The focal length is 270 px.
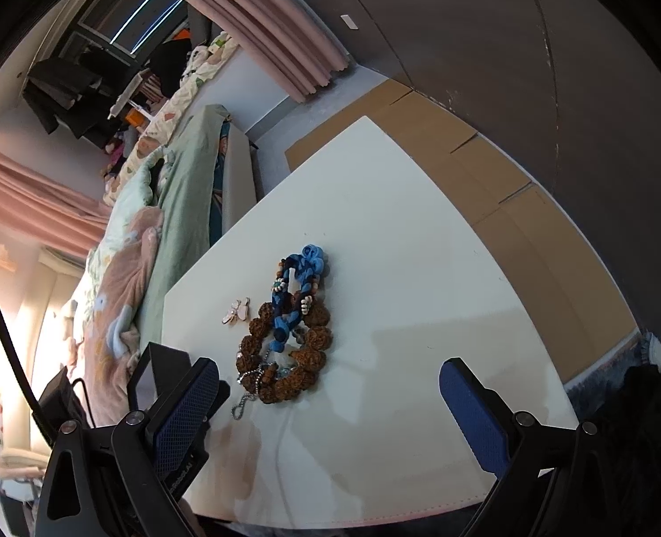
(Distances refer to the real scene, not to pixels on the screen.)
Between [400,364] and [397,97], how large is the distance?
1180mm

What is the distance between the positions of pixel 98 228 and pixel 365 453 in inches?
91.55

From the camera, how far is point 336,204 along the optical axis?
0.831 feet

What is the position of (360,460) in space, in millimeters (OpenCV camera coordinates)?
(20, 124, 144)

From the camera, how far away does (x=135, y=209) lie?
0.734 m

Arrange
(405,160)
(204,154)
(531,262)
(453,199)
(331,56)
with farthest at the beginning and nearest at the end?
(331,56)
(204,154)
(453,199)
(531,262)
(405,160)

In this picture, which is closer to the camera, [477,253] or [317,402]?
[477,253]

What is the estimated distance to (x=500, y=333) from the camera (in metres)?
0.129

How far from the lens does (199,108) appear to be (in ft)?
4.330

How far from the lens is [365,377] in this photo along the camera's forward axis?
0.559 ft

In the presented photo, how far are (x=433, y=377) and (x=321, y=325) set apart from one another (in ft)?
0.303

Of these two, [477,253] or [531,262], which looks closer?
[477,253]

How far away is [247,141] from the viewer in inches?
55.55

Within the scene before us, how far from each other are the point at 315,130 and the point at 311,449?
1.357m

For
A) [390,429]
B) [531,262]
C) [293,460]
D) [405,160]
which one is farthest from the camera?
[531,262]

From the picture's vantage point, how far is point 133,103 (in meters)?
1.175

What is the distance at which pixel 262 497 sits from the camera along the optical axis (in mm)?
167

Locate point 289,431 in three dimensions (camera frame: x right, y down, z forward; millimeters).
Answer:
(-33, 128, 185)

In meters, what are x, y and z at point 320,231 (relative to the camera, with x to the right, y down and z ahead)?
(-0.009, -0.034, 0.252)

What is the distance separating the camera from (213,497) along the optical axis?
0.192m

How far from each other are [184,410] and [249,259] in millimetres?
243

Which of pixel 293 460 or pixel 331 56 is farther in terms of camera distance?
pixel 331 56

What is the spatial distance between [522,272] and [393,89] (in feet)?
3.239
